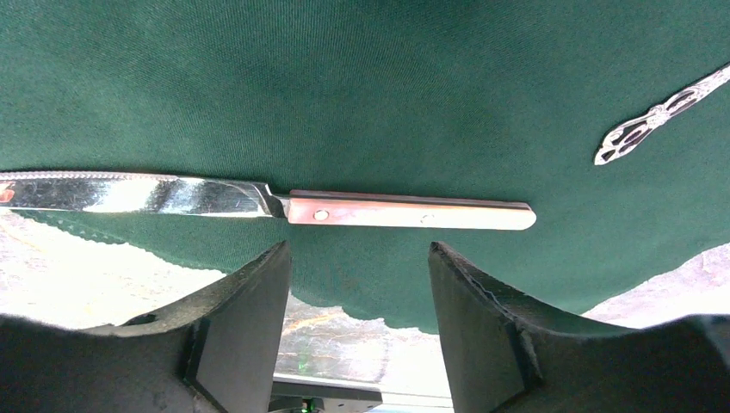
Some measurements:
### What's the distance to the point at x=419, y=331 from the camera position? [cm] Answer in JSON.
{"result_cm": 27.6}

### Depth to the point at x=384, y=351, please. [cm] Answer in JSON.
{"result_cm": 29.2}

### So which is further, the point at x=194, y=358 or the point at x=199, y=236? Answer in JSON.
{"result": "point at x=199, y=236"}

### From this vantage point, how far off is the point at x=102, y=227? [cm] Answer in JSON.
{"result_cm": 13.5}

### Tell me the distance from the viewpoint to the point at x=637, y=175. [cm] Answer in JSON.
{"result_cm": 18.0}

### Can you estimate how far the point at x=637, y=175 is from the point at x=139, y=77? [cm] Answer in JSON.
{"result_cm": 21.0}

